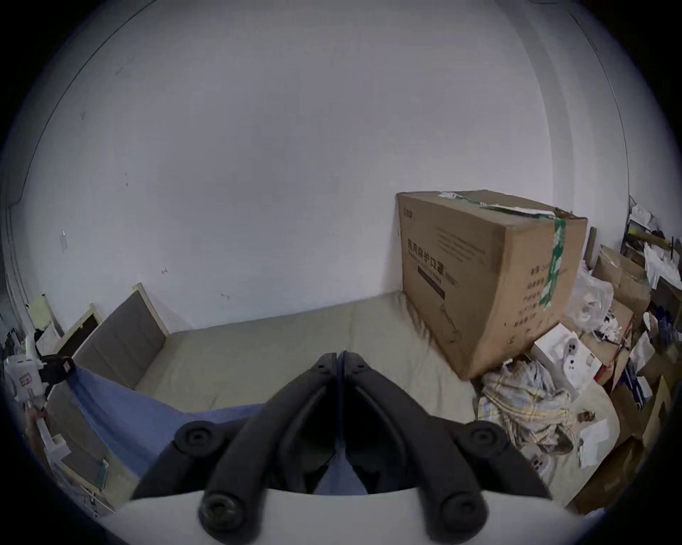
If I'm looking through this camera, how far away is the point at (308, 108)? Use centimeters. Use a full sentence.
The depth of the point at (308, 108) is 62.3 centimeters.

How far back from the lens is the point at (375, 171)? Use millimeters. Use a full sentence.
From where the picture was taken, the point at (375, 171) is about 767 millimeters away.

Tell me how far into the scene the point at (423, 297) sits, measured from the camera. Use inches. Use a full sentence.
The distance between the lens and the point at (423, 297) is 30.5 inches.

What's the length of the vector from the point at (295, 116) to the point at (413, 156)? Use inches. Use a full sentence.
Taking depth into account, the point at (295, 116) and the point at (413, 156) are 20.7 inches apart.

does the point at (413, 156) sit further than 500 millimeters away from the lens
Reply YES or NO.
YES

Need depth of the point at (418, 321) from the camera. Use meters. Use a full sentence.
The point at (418, 321) lies at roughly 0.798 meters from the camera.

